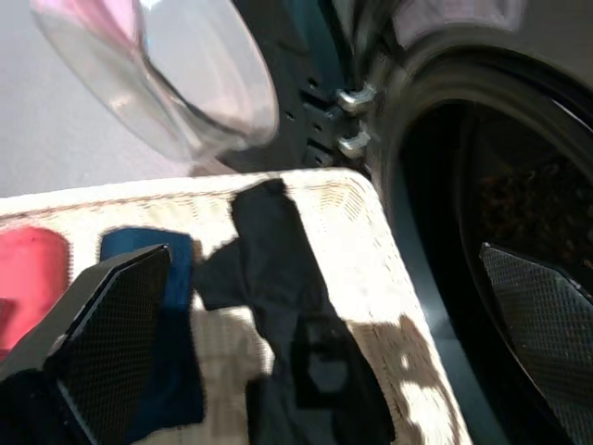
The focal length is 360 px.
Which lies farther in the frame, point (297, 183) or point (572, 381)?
point (297, 183)

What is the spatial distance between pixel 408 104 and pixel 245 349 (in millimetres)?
287

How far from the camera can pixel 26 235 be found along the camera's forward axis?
381 mm

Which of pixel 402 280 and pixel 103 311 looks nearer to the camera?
pixel 103 311

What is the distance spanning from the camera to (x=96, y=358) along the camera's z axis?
0.067 meters

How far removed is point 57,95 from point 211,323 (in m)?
1.007

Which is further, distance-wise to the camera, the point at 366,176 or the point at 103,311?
the point at 366,176

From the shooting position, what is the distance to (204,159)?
402 mm

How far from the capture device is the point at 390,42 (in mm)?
248

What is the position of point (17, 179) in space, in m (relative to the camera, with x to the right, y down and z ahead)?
(-0.724, -0.108, 0.939)

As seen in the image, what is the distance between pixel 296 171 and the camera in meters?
0.412

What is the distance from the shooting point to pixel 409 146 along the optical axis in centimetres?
30.5

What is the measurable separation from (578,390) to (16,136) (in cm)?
127.5

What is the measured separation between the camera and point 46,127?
1.003 m

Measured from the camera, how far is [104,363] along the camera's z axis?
69 millimetres

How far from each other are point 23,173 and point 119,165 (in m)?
0.269

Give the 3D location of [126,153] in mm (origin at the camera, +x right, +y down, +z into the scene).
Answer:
(-433, -174, 934)

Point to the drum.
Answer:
[504,204]
